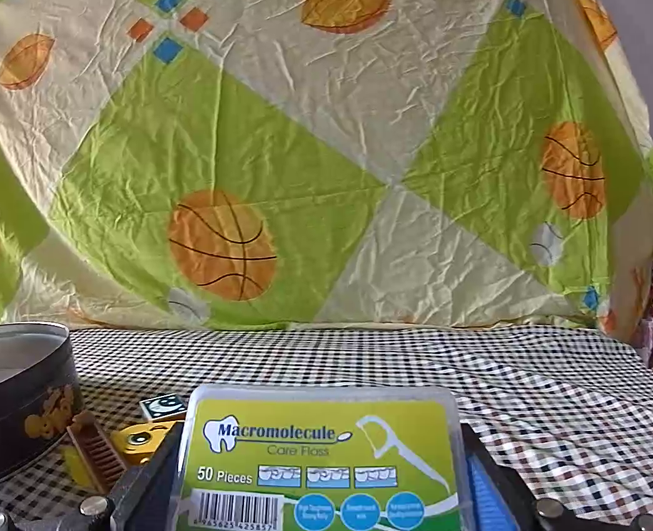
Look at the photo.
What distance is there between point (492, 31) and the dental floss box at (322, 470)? 658 mm
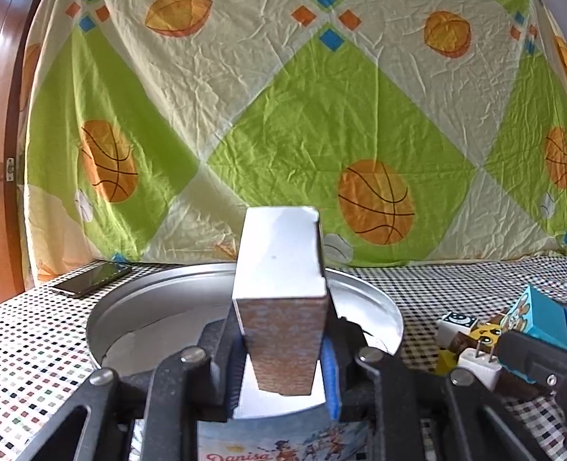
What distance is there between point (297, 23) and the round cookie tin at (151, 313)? 541 mm
